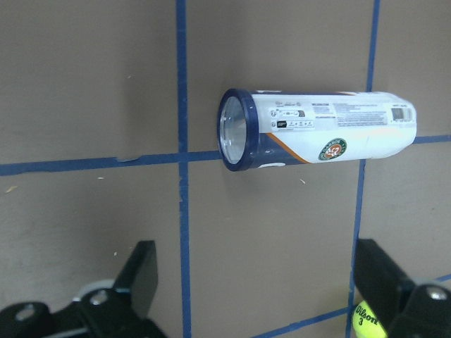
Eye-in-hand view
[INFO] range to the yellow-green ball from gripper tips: 36.3cm
